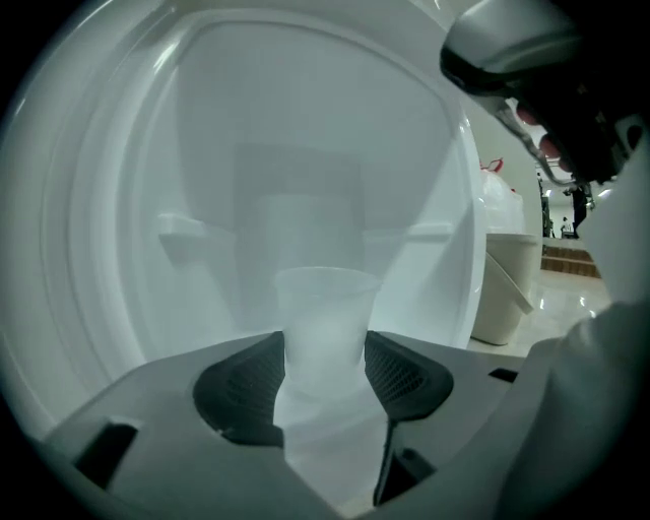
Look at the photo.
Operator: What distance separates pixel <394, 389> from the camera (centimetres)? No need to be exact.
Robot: 6 centimetres
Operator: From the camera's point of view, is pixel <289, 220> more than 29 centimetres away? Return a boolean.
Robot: false
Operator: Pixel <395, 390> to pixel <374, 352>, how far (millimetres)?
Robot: 24 millimetres
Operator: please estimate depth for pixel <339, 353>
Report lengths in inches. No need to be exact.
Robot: 3 inches
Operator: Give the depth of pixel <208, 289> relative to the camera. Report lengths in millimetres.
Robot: 169 millimetres
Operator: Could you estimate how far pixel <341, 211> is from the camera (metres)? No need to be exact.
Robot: 0.24 metres
